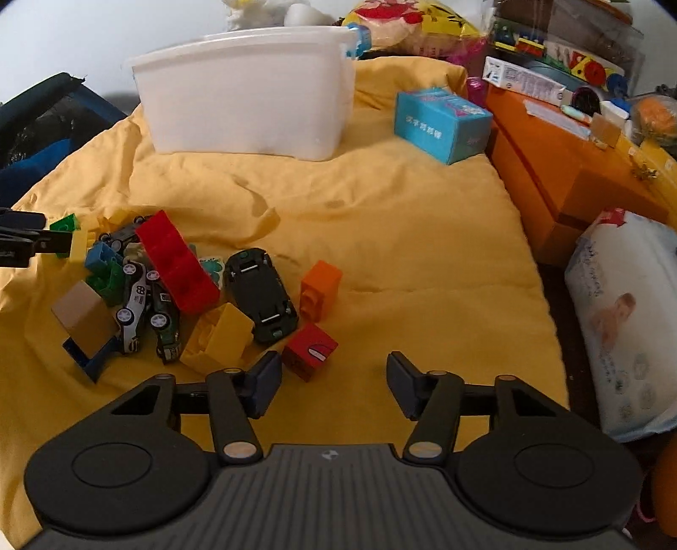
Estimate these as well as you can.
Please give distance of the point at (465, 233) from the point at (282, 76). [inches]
8.7 in.
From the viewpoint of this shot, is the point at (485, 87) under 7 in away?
No.
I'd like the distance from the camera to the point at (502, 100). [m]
0.335 m.
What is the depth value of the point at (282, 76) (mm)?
253 mm.
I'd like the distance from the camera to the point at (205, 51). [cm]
23.1 cm.
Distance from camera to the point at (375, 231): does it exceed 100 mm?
Yes.
